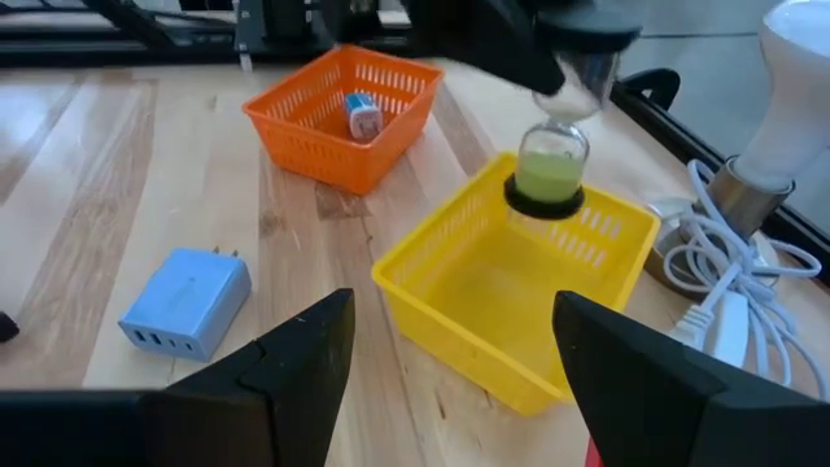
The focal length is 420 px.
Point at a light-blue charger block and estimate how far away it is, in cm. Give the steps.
Location: (174, 323)
Edge pixels: (157, 352), (216, 253)
Size in the image = √((216 − 157)² + (352 − 253)²) = 115 px
Physical size ≈ 6.2 cm
Depth = focal length × physical size / size in the image = 420 × 6.2 / 115 = 22.6 cm
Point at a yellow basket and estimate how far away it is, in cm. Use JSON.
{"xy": [471, 278], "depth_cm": 28.6}
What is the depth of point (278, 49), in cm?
48.1
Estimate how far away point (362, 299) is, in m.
0.270
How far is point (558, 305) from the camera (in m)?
0.104
